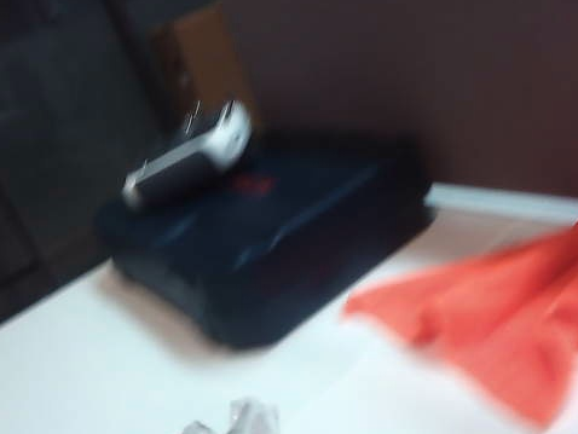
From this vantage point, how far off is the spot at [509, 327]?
Maybe 397 millimeters.
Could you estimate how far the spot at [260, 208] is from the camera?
Roughly 525 millimeters from the viewpoint.
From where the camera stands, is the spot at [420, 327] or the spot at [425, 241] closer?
The spot at [420, 327] is in front.
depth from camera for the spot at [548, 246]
Depth: 422 millimeters.
